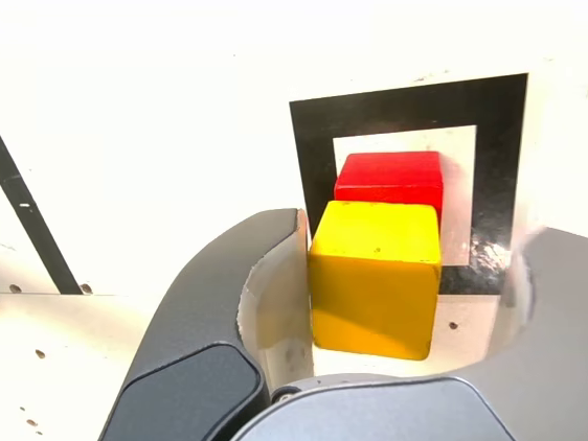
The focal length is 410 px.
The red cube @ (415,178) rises 0.042 m from the table.
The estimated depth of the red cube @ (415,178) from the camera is 0.155 m.
